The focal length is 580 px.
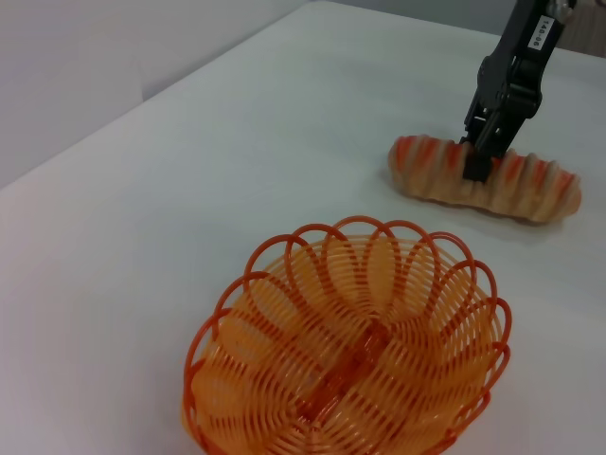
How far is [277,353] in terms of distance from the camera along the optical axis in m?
0.298

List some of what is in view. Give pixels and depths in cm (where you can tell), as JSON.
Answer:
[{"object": "striped long bread", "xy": [532, 186], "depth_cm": 39.9}, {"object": "orange wire basket", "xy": [284, 247]}]

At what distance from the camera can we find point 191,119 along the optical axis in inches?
20.39

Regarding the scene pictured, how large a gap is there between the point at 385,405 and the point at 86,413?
14.5 centimetres

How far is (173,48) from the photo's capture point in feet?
1.810

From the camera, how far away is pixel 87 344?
0.313 m

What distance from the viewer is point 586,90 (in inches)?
24.24

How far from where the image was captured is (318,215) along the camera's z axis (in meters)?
0.415

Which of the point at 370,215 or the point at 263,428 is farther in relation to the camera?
the point at 370,215

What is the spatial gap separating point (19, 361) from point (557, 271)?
0.327 m

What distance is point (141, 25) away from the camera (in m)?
0.498

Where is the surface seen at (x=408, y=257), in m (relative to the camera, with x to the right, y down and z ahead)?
(0.066, 0.016, 0.338)

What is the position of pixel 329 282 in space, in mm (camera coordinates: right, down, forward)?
(18, 30, 326)

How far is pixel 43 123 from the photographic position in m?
0.435

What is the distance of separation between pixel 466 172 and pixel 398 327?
144 mm

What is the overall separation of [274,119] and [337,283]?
24.1 centimetres

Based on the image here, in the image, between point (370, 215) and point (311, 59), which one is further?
point (311, 59)

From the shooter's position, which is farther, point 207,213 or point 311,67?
point 311,67
